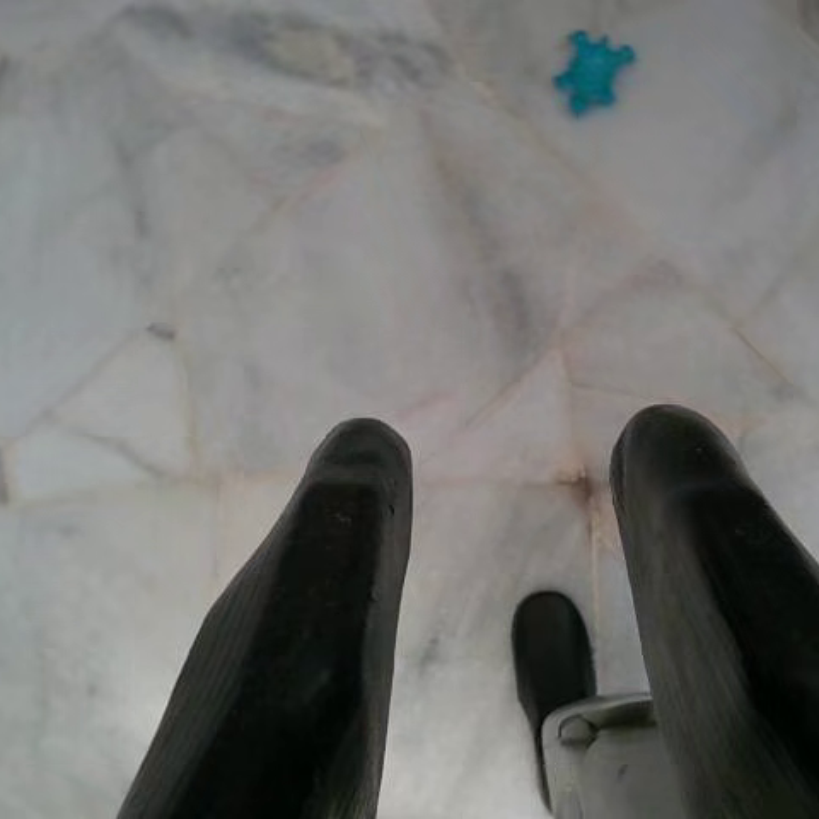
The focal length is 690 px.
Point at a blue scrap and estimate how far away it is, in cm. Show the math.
Location: (594, 69)
Edge pixels: (573, 114), (607, 36)
Span in the image = sqrt((607 - 573)^2 + (114 - 36)^2) = 85 px
Real span ≈ 9.5 cm
Distance = focal length * real span / span in the image = 690 * 9.5 / 85 = 77.1 cm
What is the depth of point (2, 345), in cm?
72.8
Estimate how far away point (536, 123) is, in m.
0.741
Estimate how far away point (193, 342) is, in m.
0.712
